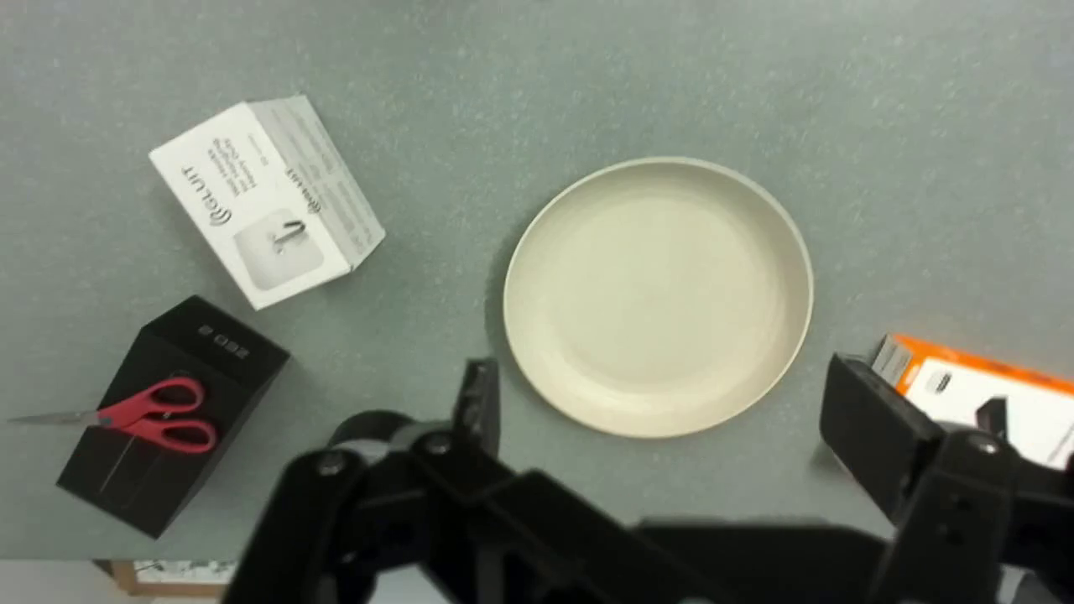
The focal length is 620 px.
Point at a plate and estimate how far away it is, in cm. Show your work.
Position in the image: (658, 288)
Edges: (504, 297), (812, 297)
Span in pixels = 812 − 504 = 308 px
True span ≈ 25.8 cm
Depth = focal length × true span ÷ span in pixels = 620 × 25.8 ÷ 308 = 51.9 cm
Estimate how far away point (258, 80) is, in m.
0.490
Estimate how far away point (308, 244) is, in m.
0.444
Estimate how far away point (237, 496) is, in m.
0.648
